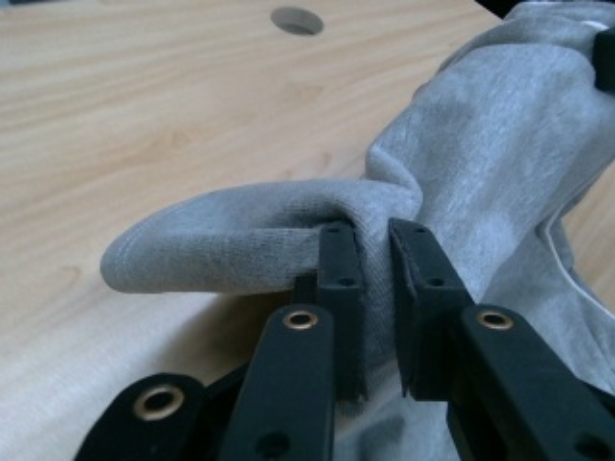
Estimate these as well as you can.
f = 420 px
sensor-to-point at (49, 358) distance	19 cm
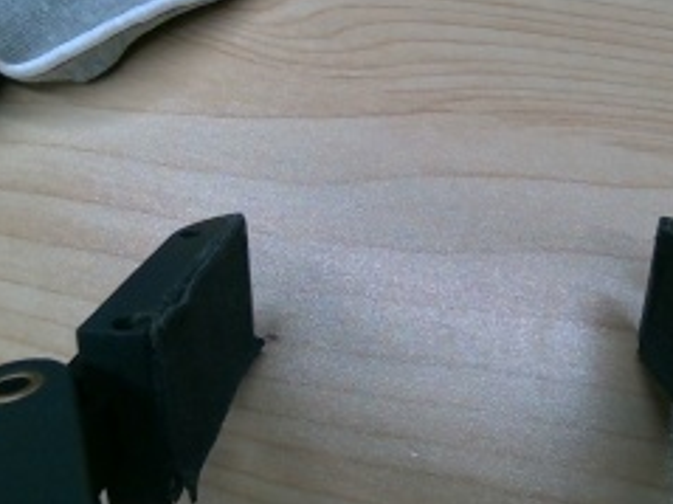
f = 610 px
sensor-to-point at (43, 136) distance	13 cm
